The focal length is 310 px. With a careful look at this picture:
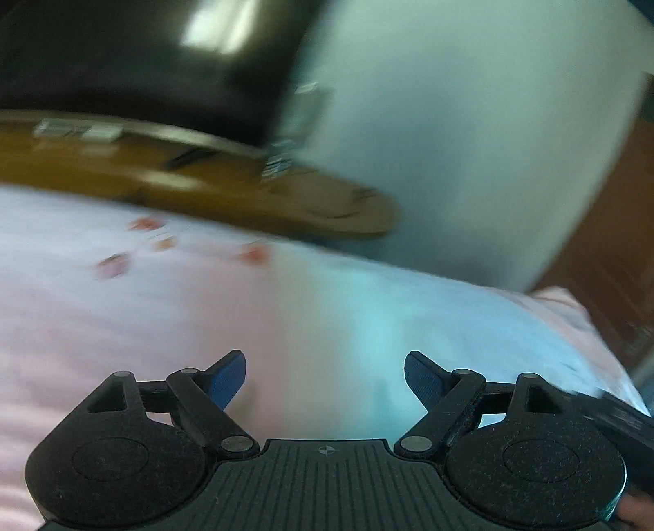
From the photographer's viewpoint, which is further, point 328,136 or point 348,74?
point 328,136

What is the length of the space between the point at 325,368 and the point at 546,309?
24.42 inches

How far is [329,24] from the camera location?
630 millimetres

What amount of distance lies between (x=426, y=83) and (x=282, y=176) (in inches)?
21.53

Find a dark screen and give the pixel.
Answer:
(143, 61)

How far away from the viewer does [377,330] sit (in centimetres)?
27.8

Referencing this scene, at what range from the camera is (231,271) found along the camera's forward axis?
0.265 meters

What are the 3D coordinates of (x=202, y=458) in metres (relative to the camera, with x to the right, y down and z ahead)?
(-0.025, 0.037, 0.054)

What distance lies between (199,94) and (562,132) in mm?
1377

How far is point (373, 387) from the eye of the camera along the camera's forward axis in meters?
0.222

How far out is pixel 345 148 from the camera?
2.924ft

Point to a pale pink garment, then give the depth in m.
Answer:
(172, 311), 0.205 m

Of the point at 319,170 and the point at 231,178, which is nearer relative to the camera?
the point at 231,178

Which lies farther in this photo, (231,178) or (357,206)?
(357,206)

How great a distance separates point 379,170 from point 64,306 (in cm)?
95.4

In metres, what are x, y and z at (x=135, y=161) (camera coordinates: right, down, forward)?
(-0.388, -0.253, 0.527)

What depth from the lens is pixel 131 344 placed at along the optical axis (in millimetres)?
169

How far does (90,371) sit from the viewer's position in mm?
141

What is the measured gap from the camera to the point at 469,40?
676 mm
